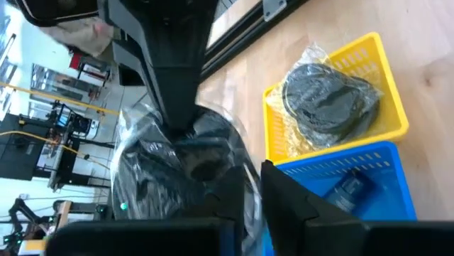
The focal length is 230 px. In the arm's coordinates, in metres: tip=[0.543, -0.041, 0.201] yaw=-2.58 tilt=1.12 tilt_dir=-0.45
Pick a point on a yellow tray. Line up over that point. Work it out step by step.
Yellow tray: pixel (360, 57)
Spot straight below the gripper: (388, 216)
Error right in the picture ≈ 0.035 m, after correcting for the viewing angle (in raw pixels, the point is left of the landing spot)
Error up in the picture ≈ 0.159 m
Picture right, in the arm's axes = (cos(yaw), sin(yaw)) = (cos(-2.58), sin(-2.58)) = (-0.846, -0.533)
Picture up, in the arm's axes = (-sin(yaw), cos(yaw)) = (0.533, -0.846)
Move = error right × picture right + error up × picture up = 0.035 × (-0.846, -0.533) + 0.159 × (0.533, -0.846) = (0.055, -0.153) m
Target = tip + move = (0.543, -0.041) + (0.055, -0.153) = (0.598, -0.194) m
Length of the move = √(0.055² + (-0.153)²) = 0.163 m
Lined up before moving (within 0.02 m)? 0.163 ≥ 0.02, so no
